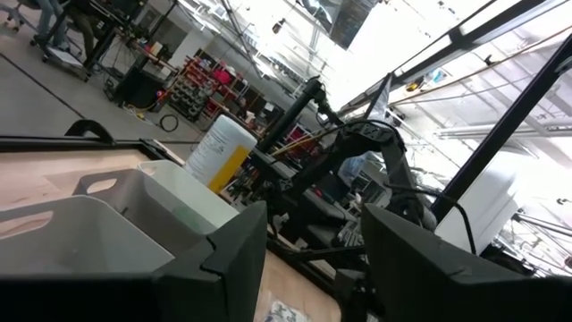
Could you figure out which of pixel <527, 36> and pixel <241, 272> is farther away? Reply in plain English.
Pixel <527, 36>, by depth.
Quick one: depth of pixel <30, 87>, in cm? Reply in plain English.
About 273 cm from the camera.
Is pixel <349, 54> nearer than 640 cm to the camera or not?
Yes.
Looking at this photo, what's the depth of pixel <53, 233>, in cm? Reply in plain English.
It's roughly 28 cm from the lens.
What's the range from the camera to pixel <458, 139>, in cm? Reply in plain English.
Looks like 443 cm.
For this image, determine the depth of pixel <550, 41>. Report lengths in cm. Reply in plain English.
266 cm from the camera.
